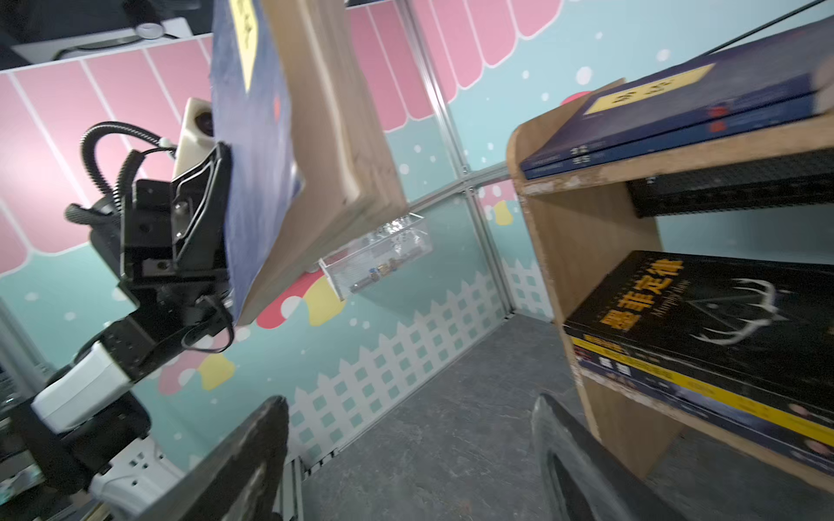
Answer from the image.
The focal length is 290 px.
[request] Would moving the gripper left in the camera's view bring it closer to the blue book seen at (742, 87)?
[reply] no
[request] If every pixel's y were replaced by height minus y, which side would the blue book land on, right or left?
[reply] right
